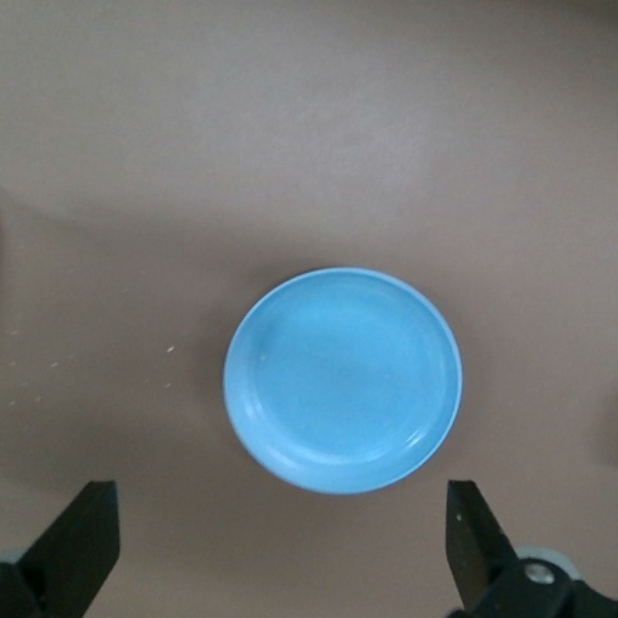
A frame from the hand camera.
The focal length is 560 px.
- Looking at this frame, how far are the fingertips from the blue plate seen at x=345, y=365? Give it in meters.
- Around 0.320 meters
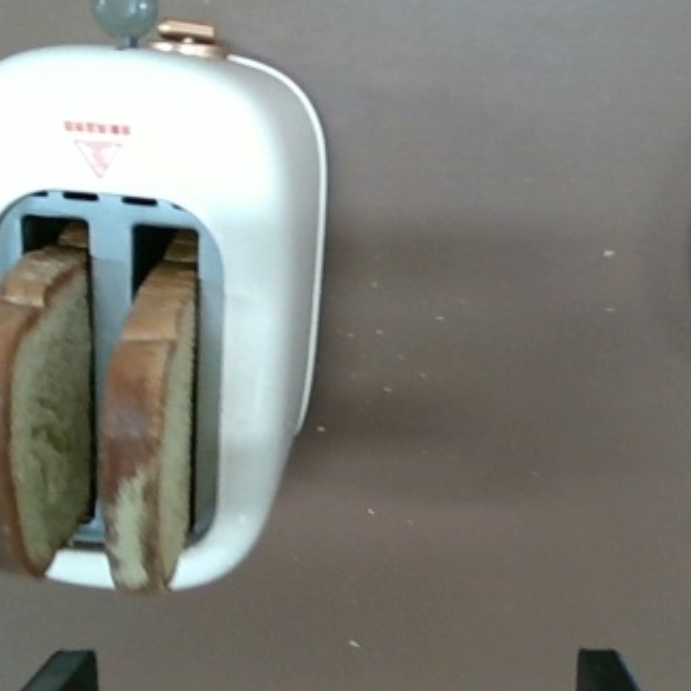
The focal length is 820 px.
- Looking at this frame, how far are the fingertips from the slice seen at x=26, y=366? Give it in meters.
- Around 0.158 meters
